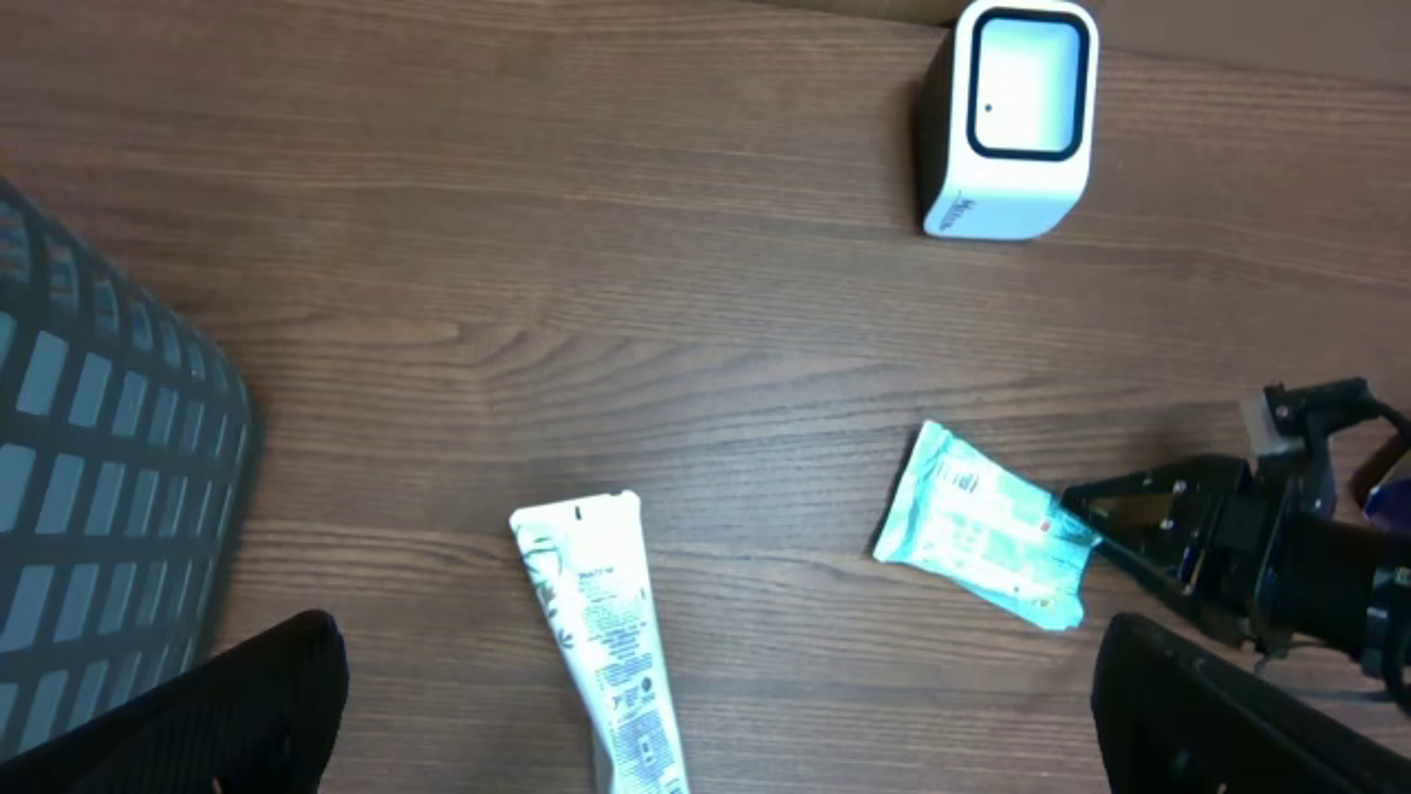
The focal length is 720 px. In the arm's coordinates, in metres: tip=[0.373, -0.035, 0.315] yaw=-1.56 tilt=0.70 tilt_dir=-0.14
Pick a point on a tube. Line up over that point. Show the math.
Tube: pixel (576, 537)
Going straight down, the gripper lands at: (636, 591)
Gap right in the picture ≈ -0.034 m
Gap up in the picture ≈ 0.028 m
Picture right, in the arm's axes = (cos(yaw), sin(yaw)) = (cos(-1.56), sin(-1.56)) = (0.011, -1.000)
Picture up, in the arm's axes = (-sin(yaw), cos(yaw)) = (1.000, 0.011)
Move = gap right × picture right + gap up × picture up = -0.034 × (0.011, -1.000) + 0.028 × (1.000, 0.011) = (0.028, 0.034) m
New position = tip + move = (0.373, -0.035) + (0.028, 0.034) = (0.401, -0.001) m
Distance to move = √(0.028² + 0.034²) = 0.044 m
Lined up already (within 0.02 m)? 0.044 ≥ 0.02, so no
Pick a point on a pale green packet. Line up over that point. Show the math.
Pale green packet: pixel (977, 528)
Going straight down, the gripper lands at: (636, 591)
Gap right in the picture ≈ 0.202 m
Gap up in the picture ≈ 0.038 m
Picture right, in the arm's axes = (cos(yaw), sin(yaw)) = (cos(-1.56), sin(-1.56)) = (0.011, -1.000)
Picture up, in the arm's axes = (-sin(yaw), cos(yaw)) = (1.000, 0.011)
Move = gap right × picture right + gap up × picture up = 0.202 × (0.011, -1.000) + 0.038 × (1.000, 0.011) = (0.040, -0.202) m
New position = tip + move = (0.373, -0.035) + (0.040, -0.202) = (0.413, -0.237) m
Distance to move = √(0.040² + (-0.202)²) = 0.206 m
Lined up already (within 0.02 m)? 0.206 ≥ 0.02, so no
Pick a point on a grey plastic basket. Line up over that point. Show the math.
Grey plastic basket: pixel (128, 426)
Going straight down, the gripper lands at: (636, 591)
Gap right in the picture ≈ -0.196 m
Gap up in the picture ≈ 0.061 m
Picture right, in the arm's axes = (cos(yaw), sin(yaw)) = (cos(-1.56), sin(-1.56)) = (0.011, -1.000)
Picture up, in the arm's axes = (-sin(yaw), cos(yaw)) = (1.000, 0.011)
Move = gap right × picture right + gap up × picture up = -0.196 × (0.011, -1.000) + 0.061 × (1.000, 0.011) = (0.059, 0.197) m
New position = tip + move = (0.373, -0.035) + (0.059, 0.197) = (0.432, 0.162) m
Distance to move = √(0.059² + 0.197²) = 0.206 m
Lined up already (within 0.02 m)? 0.206 ≥ 0.02, so no
